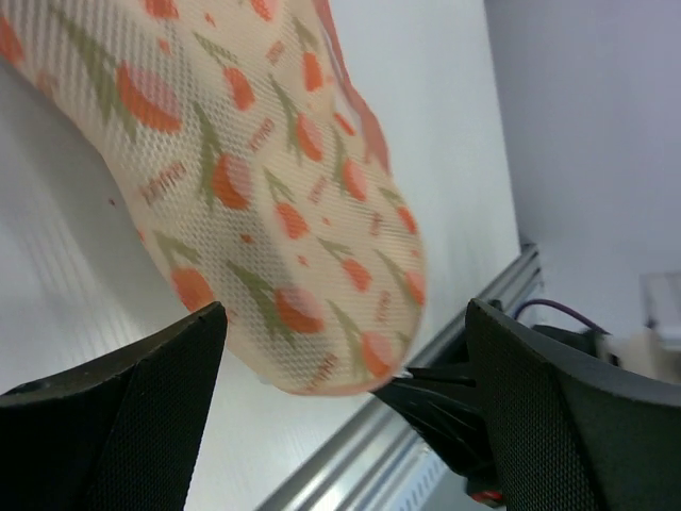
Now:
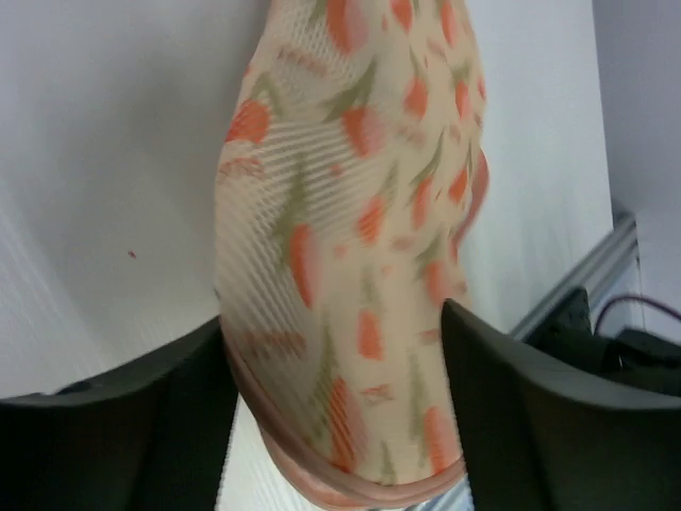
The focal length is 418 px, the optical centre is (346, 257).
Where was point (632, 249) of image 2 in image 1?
[536, 275]
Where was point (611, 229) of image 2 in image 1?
[518, 254]
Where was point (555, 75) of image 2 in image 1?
[467, 120]
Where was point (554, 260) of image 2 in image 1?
[474, 275]
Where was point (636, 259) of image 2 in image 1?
[540, 283]
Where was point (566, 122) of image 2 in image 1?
[478, 160]
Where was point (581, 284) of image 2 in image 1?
[497, 298]
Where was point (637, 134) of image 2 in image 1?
[534, 177]
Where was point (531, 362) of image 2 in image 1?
on the gripper
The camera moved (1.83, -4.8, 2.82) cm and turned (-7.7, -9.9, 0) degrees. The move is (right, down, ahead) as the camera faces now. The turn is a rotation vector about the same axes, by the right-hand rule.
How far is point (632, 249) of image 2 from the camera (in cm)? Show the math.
In image 1: (536, 275)
Lens distortion: small
Corrected for the turn = (536, 275) rotated by (7.7, 9.9, 0) degrees = (633, 218)
Shift in y = 218 - 249 = -31 px
Pixels from centre = 218 - 257 = -39 px
Depth = (focal length * move down - pixels from centre * move ahead) / shift = (418 * (-4.8) - (-39) * 2.82) / (-31) = (-2006.4 - (-109.98)) / (-31) = -1896.42 / (-31) = 61.2 cm
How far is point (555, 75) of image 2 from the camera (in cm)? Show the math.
In image 1: (467, 120)
Lens distortion: small
Corrected for the turn = (467, 120) rotated by (7.7, 9.9, 0) degrees = (560, 42)
Shift in y = 42 - 75 = -33 px
Pixels from centre = 42 - 257 = -215 px
Depth = (focal length * move down - pixels from centre * move ahead) / shift = (418 * (-4.8) - (-215) * 2.82) / (-33) = (-2006.4 - (-606.3)) / (-33) = -1400.1 / (-33) = 42.4 cm
